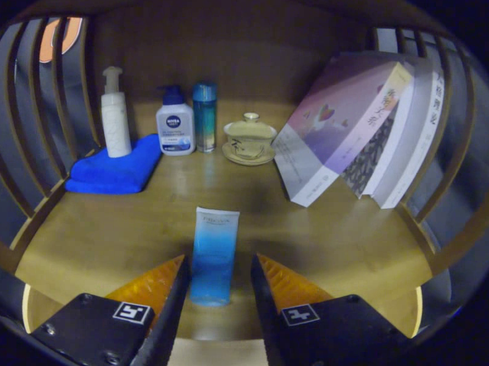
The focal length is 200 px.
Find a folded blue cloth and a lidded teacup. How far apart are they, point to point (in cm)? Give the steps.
Folded blue cloth: pixel (115, 172), depth ≈ 24.6 cm
Lidded teacup: pixel (249, 136), depth ≈ 27.4 cm
Difference across the image ≈ 19.9 cm
Depth difference = 27.4 − 24.6 = 2.8 cm
Straight-line distance = √(difference across the image² + depth difference²) = √(19.9² + 2.8²) = 20.1 cm
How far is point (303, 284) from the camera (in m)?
0.088
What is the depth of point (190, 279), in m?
0.128
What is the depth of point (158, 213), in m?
0.216
